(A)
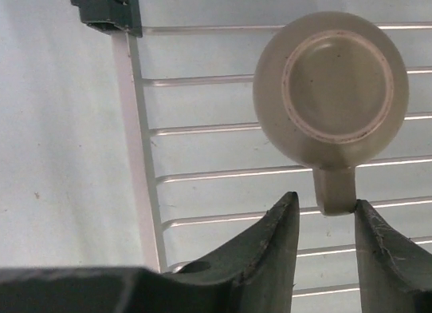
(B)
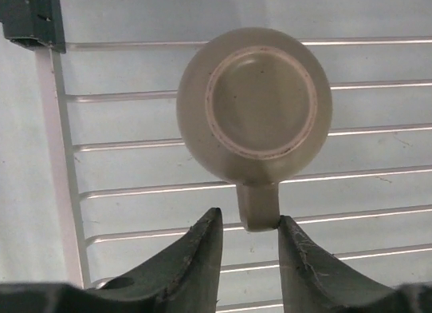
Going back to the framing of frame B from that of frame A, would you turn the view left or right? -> Right
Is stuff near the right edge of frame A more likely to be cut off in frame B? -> No
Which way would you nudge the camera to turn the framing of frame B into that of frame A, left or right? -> Left
